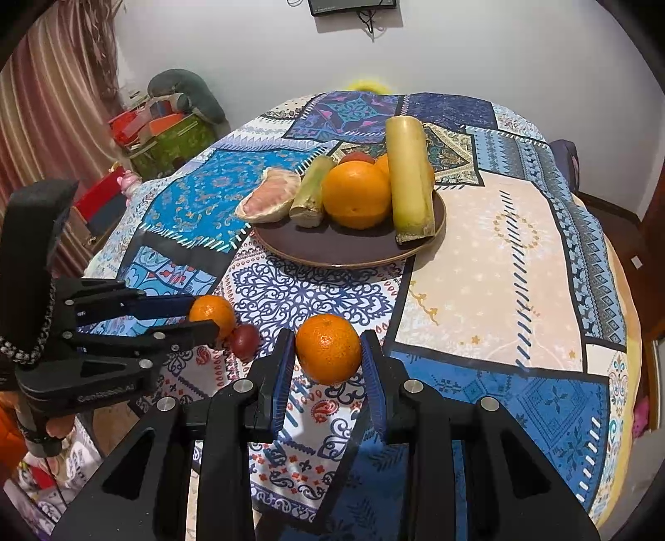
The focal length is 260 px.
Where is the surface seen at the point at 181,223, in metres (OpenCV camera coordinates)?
(-0.197, -0.072, 0.311)

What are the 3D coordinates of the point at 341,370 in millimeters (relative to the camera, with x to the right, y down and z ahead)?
(7, 40, 103)

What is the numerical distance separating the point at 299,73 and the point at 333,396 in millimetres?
1447

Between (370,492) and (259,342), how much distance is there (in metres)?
0.13

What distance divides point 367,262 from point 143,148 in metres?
1.61

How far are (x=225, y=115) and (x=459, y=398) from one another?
1.76 metres

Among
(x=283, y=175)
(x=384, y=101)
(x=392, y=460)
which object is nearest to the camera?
(x=392, y=460)

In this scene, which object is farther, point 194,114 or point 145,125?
point 194,114

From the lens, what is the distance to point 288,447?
0.13 meters

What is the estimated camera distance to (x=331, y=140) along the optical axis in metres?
0.42

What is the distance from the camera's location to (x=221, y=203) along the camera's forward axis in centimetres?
31.9

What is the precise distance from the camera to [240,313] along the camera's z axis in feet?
0.67

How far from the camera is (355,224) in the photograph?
222 mm

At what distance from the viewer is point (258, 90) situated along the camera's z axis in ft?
3.79

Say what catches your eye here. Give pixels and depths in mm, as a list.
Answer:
- brown plate (349,252): 218 mm
- pomelo segment (268,200): 242 mm
- cushion (181,83): 1008 mm
- round table (499,250): 195 mm

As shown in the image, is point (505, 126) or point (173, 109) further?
point (173, 109)

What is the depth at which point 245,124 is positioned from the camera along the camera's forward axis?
0.48 m

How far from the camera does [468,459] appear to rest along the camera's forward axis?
0.05 metres
